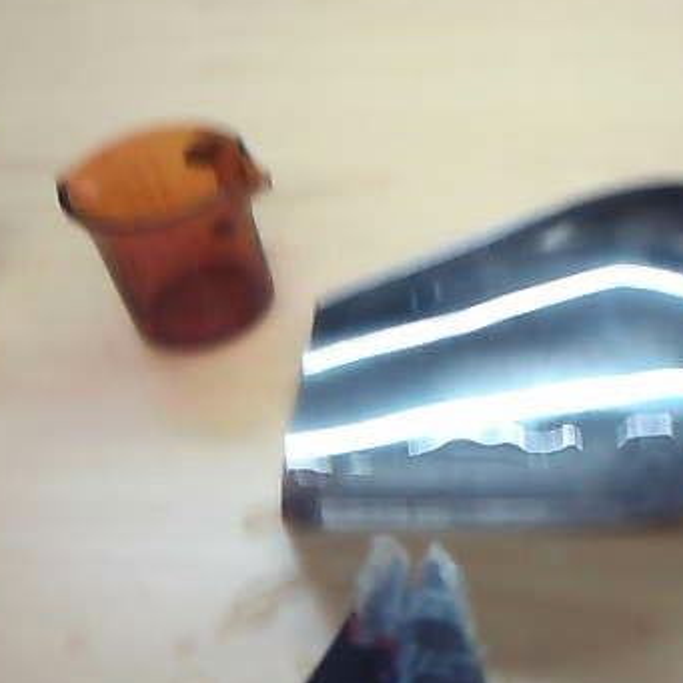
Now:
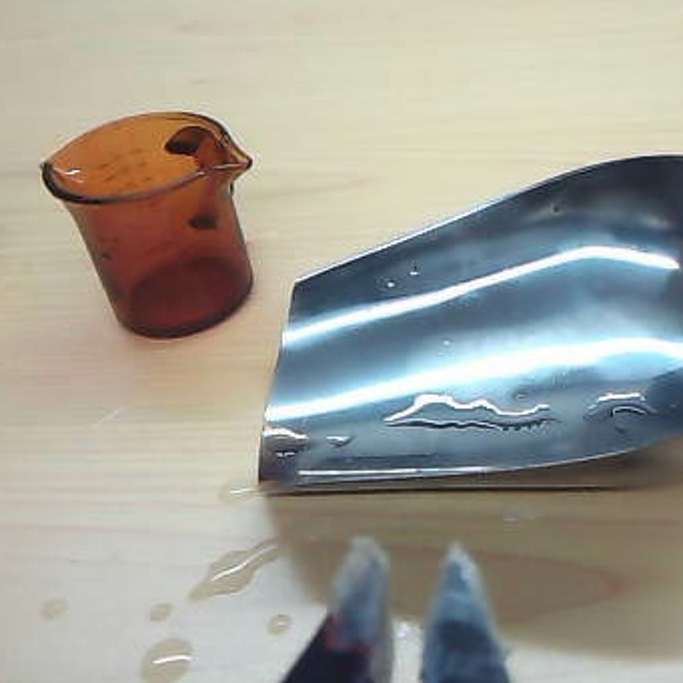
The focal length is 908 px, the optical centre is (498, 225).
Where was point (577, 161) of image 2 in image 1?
[604, 164]
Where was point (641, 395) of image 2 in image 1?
[673, 434]
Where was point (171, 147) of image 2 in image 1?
[187, 157]
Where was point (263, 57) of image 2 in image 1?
[279, 35]
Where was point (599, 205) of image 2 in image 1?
[629, 226]
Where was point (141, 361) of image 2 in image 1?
[161, 376]
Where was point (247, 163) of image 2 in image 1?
[265, 180]
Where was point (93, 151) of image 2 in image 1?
[109, 167]
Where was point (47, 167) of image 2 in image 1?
[62, 186]
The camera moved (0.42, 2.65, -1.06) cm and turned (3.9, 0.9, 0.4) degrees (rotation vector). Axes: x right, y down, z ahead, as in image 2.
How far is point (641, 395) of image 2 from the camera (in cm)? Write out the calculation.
In image 1: (673, 434)
Lens distortion: small
Corrected for the turn = (673, 434) rotated by (-3.9, -0.9, -0.4) degrees = (663, 498)
Parallax in y = 498 − 395 = 103 px
Pixels from centre = 498 − 225 = 273 px
Depth = (focal length × move down − pixels from centre × move ahead) ÷ parallax = (908 × 2.65 − 273 × (-1.06)) ÷ 103 = (2406.2 − (-289.38)) ÷ 103 = 2695.58 ÷ 103 = 26.2 cm
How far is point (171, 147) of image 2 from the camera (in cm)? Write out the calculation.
In image 1: (187, 157)
Lens distortion: small
Corrected for the turn = (187, 157) rotated by (-3.9, -0.9, -0.4) degrees = (172, 221)
Parallax in y = 221 − 147 = 74 px
Pixels from centre = 221 − 225 = -4 px
Depth = (focal length × move down − pixels from centre × move ahead) ÷ parallax = (908 × 2.65 − (-4) × (-1.06)) ÷ 74 = (2406.2 − 4.24) ÷ 74 = 2401.96 ÷ 74 = 32.5 cm
